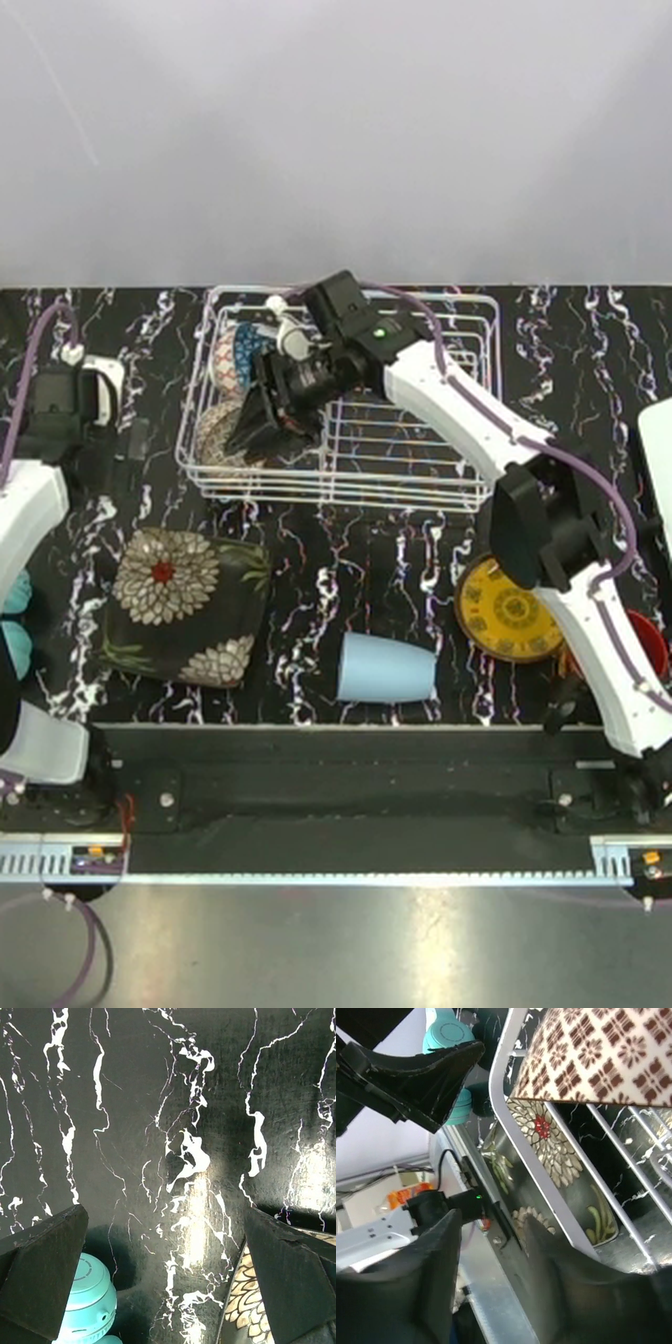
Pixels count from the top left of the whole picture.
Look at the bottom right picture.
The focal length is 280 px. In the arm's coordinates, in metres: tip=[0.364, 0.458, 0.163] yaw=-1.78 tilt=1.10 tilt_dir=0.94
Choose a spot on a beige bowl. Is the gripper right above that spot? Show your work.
Beige bowl: at (617, 1049)
Going straight down, the gripper lands at: (658, 1157)
Error right in the image ≈ 0.045 m (measured in the arm's xy plane; from this camera angle, the point appears left of the landing spot)
Error up in the image ≈ 0.083 m
Image right, in the arm's axes = (cos(yaw), sin(yaw)) = (cos(-1.78), sin(-1.78)) = (-0.208, -0.978)
Image up, in the arm's axes = (-sin(yaw), cos(yaw)) = (0.978, -0.208)
Move = error right × image right + error up × image up = 0.045 × (-0.208, -0.978) + 0.083 × (0.978, -0.208) = (0.072, -0.061) m
Target = tip + move = (0.364, 0.458) + (0.072, -0.061) = (0.436, 0.397) m
Length of the move = √(0.072² + (-0.061)²) = 0.094 m
Lined up (within 0.02 m)? 0.094 ≥ 0.02, so no
